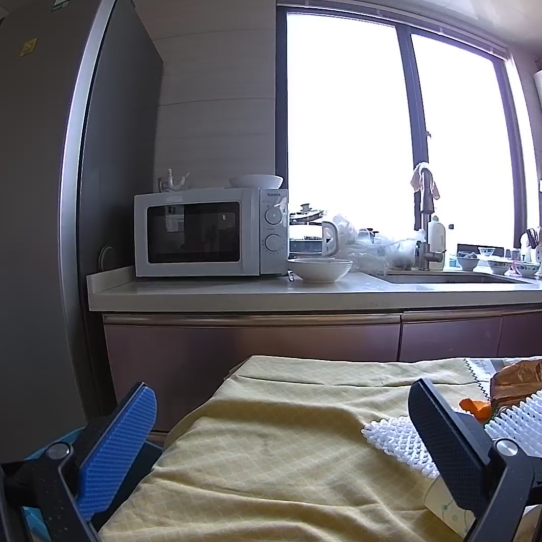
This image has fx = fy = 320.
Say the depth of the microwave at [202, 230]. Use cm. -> Around 84.5 cm.
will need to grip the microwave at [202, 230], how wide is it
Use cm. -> 24.4 cm, roughly.
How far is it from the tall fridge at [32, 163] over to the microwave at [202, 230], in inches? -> Straight line: 19.8 in.
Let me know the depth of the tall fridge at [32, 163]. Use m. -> Somewhere near 0.503 m.
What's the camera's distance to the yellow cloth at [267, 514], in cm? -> Roughly 19.6 cm from the viewpoint.
